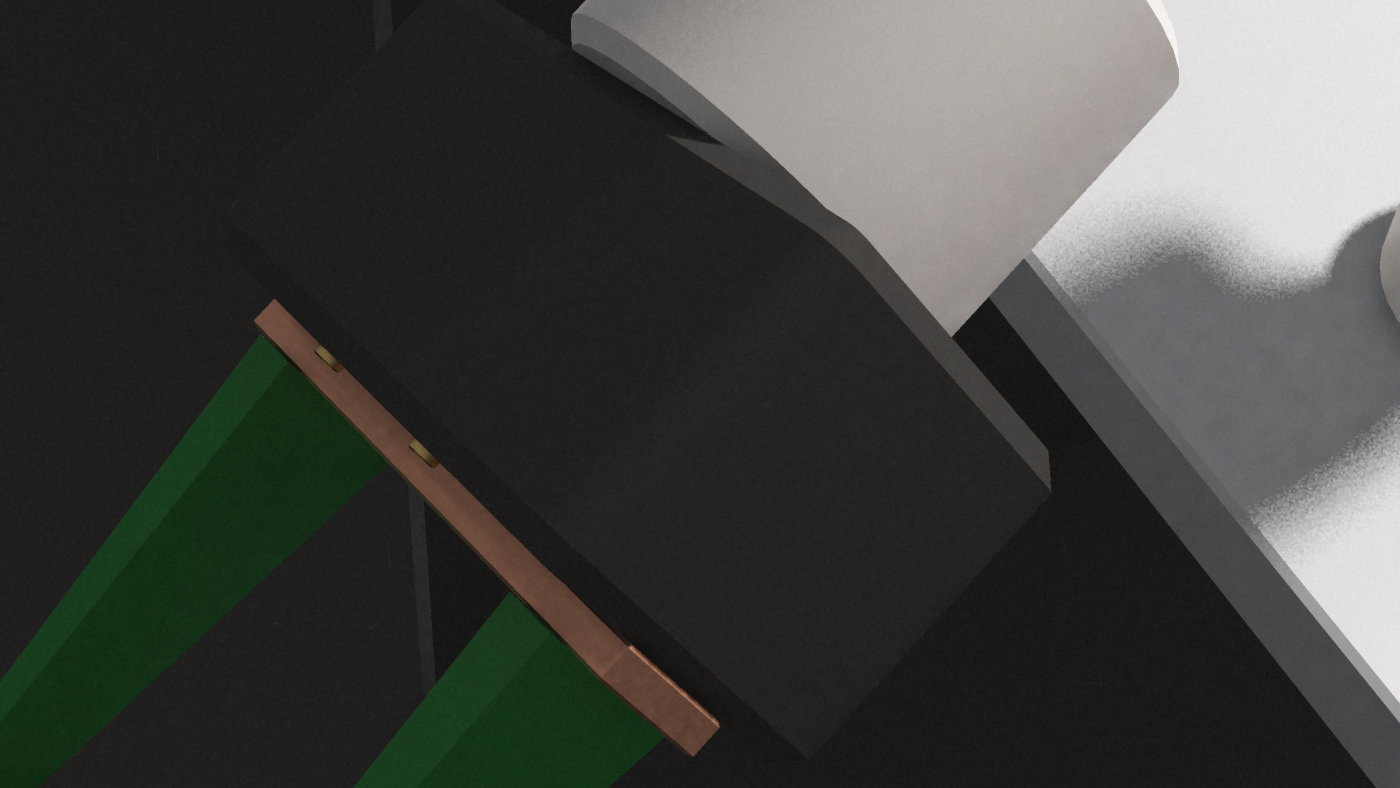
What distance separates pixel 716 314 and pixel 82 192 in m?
1.447

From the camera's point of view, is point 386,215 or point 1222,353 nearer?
point 386,215

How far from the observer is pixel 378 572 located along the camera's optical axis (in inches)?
60.35

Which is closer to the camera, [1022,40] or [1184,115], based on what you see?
[1022,40]

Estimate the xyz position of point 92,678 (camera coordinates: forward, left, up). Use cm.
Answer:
(40.5, 9.4, -4.4)

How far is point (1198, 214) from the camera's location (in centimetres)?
66.4

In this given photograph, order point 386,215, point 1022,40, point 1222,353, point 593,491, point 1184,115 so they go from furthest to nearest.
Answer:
point 1184,115 → point 1222,353 → point 386,215 → point 1022,40 → point 593,491

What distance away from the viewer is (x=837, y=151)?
34.6 cm

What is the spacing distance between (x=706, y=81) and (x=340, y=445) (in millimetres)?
99

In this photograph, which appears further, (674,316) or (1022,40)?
(1022,40)

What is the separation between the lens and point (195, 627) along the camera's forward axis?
0.410m

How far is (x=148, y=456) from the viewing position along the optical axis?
1576mm

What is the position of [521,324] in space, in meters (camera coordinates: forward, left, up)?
(0.342, 0.023, 0.009)

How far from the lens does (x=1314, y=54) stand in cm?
70.2

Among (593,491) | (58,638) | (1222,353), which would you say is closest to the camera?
(593,491)

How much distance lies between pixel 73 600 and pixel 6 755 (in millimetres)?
26

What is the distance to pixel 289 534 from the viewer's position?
412mm

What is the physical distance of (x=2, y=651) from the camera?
148.8 cm

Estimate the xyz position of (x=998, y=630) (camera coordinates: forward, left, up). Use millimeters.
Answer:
(1528, -175, -139)

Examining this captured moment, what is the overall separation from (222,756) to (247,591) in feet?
3.519

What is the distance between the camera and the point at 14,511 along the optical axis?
154.7 centimetres

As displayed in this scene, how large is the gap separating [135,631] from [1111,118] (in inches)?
6.65
